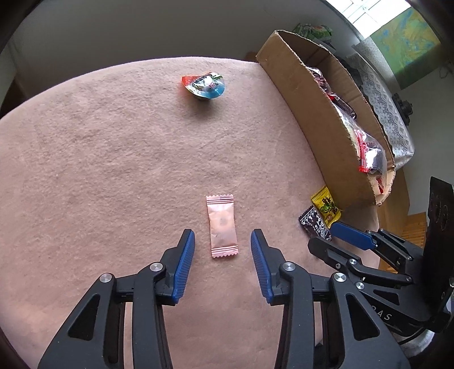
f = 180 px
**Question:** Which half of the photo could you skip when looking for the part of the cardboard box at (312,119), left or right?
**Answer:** left

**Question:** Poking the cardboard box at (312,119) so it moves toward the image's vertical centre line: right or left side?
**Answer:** right

